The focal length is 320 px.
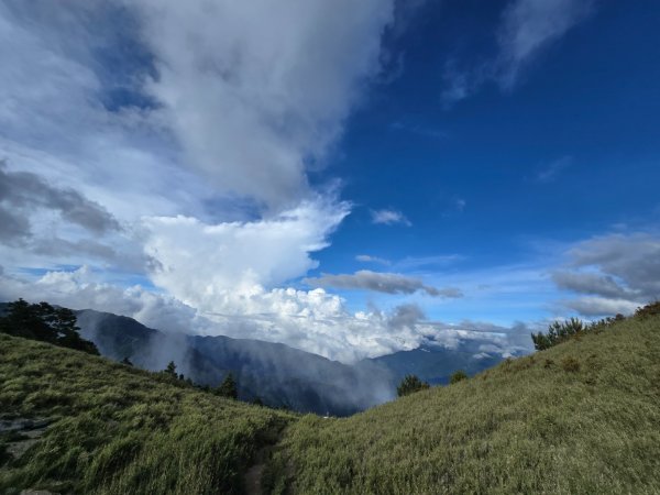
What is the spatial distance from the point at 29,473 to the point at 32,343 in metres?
19.2

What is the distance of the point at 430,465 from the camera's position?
23.9 ft

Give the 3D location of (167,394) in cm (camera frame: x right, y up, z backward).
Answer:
(-850, -770, -1662)

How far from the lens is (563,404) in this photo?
9883 mm

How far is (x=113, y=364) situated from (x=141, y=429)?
14.3 metres

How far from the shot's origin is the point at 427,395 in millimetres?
19781

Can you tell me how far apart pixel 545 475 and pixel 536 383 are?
9.39 m

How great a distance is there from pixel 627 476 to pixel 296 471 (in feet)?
22.9

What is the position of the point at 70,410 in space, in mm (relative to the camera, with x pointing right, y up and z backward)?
(-8747, -5515, -10711)

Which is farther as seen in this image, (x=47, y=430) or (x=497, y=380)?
(x=497, y=380)

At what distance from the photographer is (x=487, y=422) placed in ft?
32.9

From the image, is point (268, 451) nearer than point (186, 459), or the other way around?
point (186, 459)

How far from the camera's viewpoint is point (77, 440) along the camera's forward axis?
325 inches

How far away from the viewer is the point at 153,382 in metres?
19.5

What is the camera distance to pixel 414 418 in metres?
13.0

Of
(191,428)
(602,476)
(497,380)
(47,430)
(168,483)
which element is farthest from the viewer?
(497,380)

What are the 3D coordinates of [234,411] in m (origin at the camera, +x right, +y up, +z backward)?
(-4.83, -8.34, -16.09)

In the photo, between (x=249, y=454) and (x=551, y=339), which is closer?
(x=249, y=454)

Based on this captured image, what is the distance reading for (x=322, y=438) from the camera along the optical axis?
36.1ft

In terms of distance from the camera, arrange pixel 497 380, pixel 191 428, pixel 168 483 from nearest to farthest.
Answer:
pixel 168 483
pixel 191 428
pixel 497 380

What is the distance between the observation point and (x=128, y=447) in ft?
27.4

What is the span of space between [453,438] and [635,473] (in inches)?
175

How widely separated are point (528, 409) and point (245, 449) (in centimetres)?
931
